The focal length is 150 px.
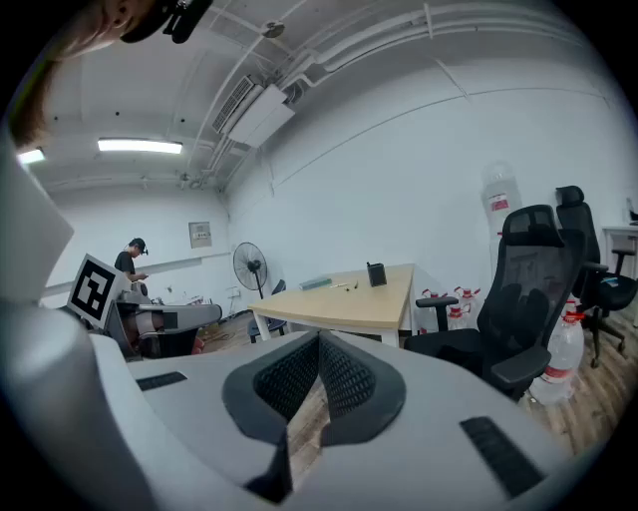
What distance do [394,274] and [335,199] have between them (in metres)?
1.01

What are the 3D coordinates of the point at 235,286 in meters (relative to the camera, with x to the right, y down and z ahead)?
(-1.897, 0.700, 3.089)

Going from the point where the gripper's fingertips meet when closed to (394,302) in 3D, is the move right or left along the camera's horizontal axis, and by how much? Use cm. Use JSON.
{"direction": "right", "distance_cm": 29.8}

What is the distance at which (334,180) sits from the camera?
5.013 feet

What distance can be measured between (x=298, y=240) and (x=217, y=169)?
2292 mm

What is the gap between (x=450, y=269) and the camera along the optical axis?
1.02 metres

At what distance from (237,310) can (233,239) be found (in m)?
1.62

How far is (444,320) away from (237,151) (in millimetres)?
3467

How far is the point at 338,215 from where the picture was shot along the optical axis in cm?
156.8

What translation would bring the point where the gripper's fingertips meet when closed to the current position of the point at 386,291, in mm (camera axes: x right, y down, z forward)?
(329, 124, 585)

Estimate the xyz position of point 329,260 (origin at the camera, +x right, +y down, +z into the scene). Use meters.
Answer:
(0.104, 0.061, 1.715)

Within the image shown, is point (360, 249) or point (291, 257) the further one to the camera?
point (291, 257)

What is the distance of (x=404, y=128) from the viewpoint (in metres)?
1.03

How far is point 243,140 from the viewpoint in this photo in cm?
170.0

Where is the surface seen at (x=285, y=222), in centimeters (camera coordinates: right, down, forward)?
(-48.6, -47.0, 204.7)

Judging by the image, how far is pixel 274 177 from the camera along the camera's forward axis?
2076 mm

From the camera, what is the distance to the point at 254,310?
971mm

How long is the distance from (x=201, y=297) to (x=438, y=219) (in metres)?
2.93

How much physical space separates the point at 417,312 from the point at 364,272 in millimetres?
600

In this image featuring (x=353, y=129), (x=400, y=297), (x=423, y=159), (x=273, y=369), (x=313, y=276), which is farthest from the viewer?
(x=313, y=276)

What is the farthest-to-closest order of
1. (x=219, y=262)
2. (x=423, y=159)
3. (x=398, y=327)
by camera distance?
(x=219, y=262)
(x=423, y=159)
(x=398, y=327)

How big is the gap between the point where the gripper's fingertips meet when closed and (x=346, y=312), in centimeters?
51.3

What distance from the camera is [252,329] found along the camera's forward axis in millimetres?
1314

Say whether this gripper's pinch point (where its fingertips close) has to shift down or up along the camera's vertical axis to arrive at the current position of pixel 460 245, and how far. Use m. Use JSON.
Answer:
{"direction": "up", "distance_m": 0.139}

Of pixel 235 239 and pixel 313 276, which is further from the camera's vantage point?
pixel 235 239

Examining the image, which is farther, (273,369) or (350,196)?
(350,196)

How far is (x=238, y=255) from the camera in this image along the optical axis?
2.48 metres
